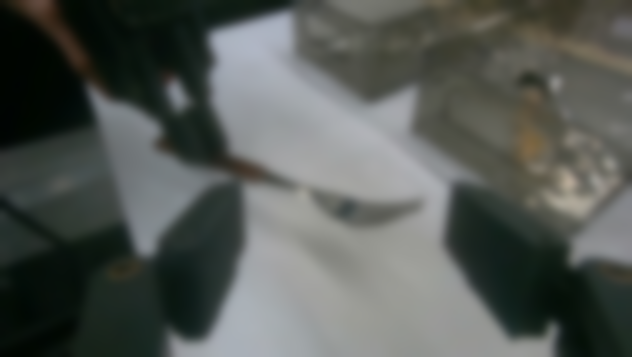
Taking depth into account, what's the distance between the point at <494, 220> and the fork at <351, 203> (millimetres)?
Around 122 mm.

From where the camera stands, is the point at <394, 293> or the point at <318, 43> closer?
The point at <394, 293>.

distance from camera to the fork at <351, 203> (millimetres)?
Around 198 mm.

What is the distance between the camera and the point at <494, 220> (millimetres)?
Around 78 mm.

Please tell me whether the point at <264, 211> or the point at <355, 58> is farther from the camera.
The point at <355, 58>.

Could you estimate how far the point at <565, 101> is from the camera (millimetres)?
Around 319 mm.

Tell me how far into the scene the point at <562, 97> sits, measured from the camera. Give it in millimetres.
Around 320 mm.

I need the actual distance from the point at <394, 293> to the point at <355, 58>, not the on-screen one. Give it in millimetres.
Around 220 mm.

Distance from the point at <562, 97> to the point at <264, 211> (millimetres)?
Around 313 mm.

